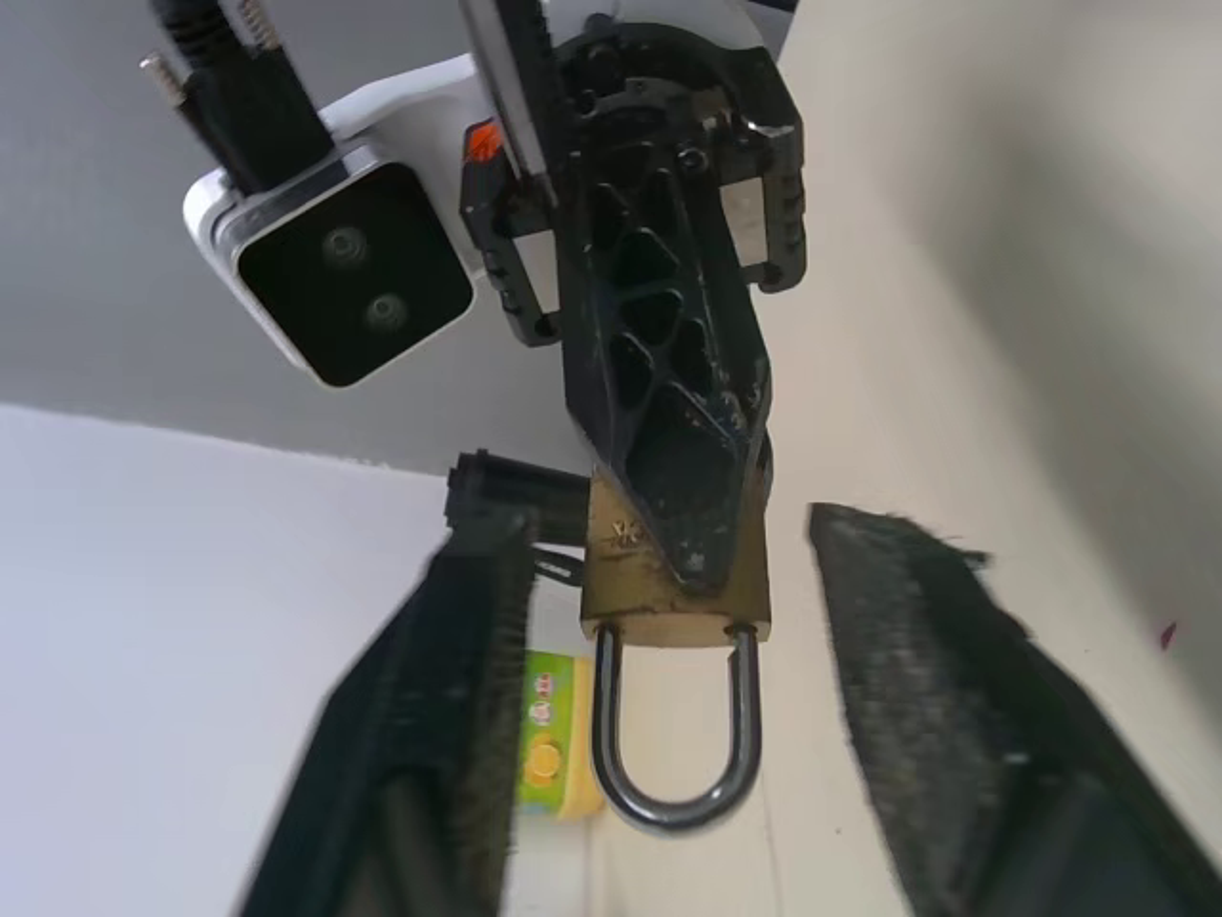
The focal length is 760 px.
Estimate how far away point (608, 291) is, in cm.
11.6
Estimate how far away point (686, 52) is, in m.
0.15
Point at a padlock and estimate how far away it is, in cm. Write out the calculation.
Position in the image: (634, 602)
Opposite edges: (596, 652), (757, 652)
Size in the image = 757 - 596 = 161 px
Actual size ~ 2.2 cm
Distance = focal length * actual size / size in the image = 760 * 2.2 / 161 = 10.4 cm
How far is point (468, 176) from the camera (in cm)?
15.0
